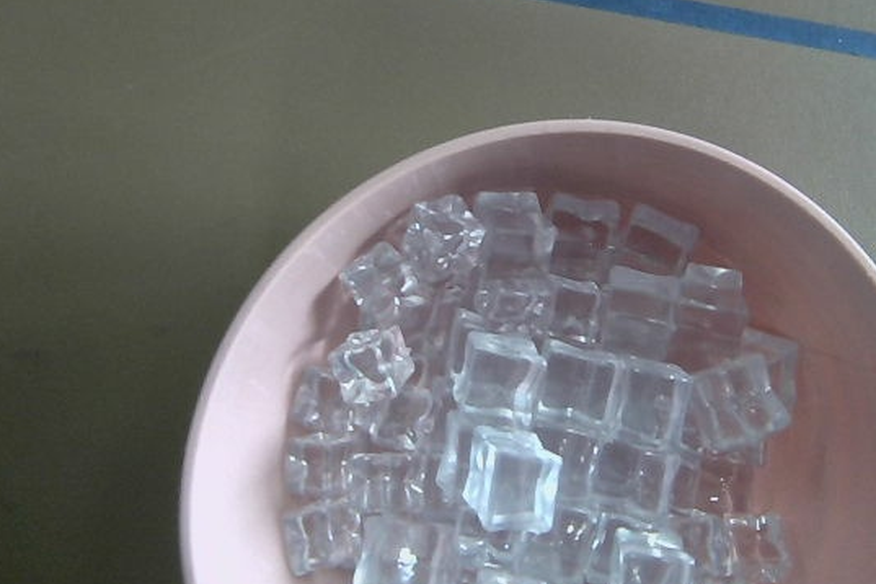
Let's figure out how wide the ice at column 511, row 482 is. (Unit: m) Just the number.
0.028

